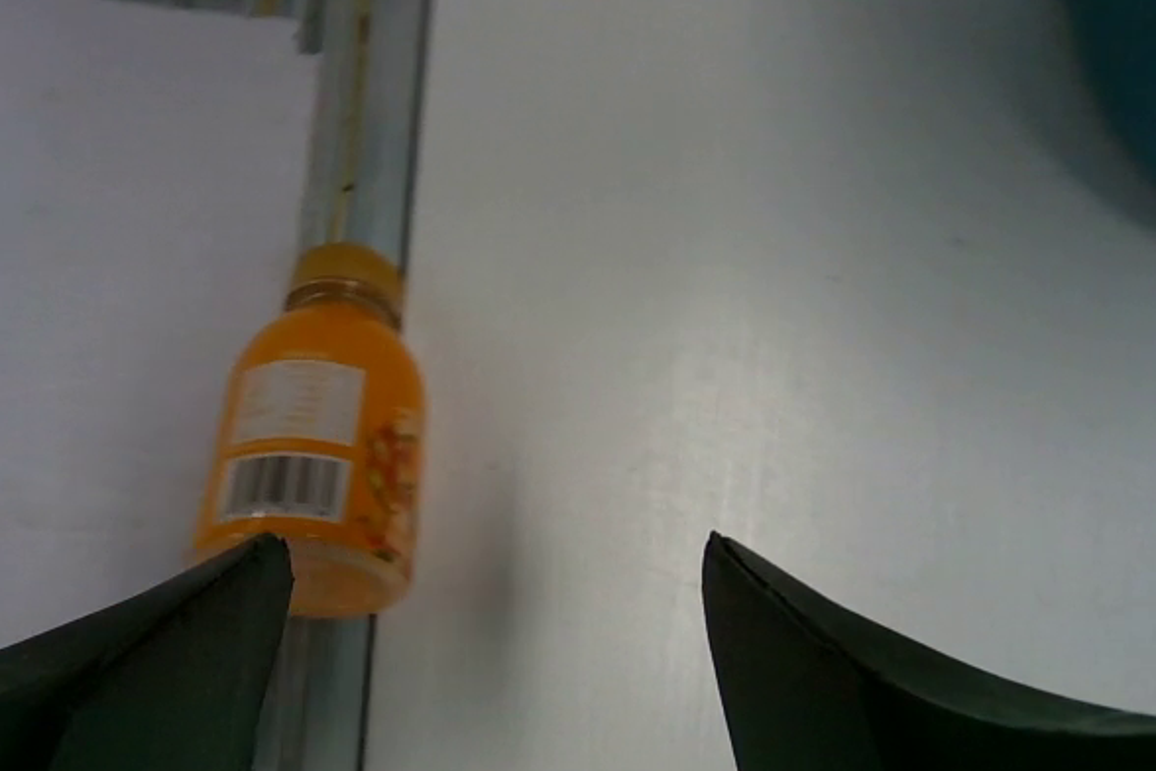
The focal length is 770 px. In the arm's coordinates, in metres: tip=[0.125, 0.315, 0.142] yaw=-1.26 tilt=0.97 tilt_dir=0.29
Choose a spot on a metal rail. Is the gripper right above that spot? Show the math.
Metal rail: pixel (370, 99)
Going straight down, the gripper lands at: (499, 539)
Offset right in the image ≈ -0.048 m
Offset up in the image ≈ 0.160 m
Image right, in the arm's axes = (cos(yaw), sin(yaw)) = (cos(-1.26), sin(-1.26)) = (0.306, -0.952)
Image up, in the arm's axes = (-sin(yaw), cos(yaw)) = (0.952, 0.306)
Move = offset right * image right + offset up * image up = -0.048 * (0.306, -0.952) + 0.160 * (0.952, 0.306) = (0.138, 0.095) m
New position = tip + move = (0.125, 0.315) + (0.138, 0.095) = (0.263, 0.410) m
Distance to move = sqrt(0.138^2 + 0.095^2) = 0.168 m
Lined up (within 0.02 m)? 0.168 >= 0.02, so no
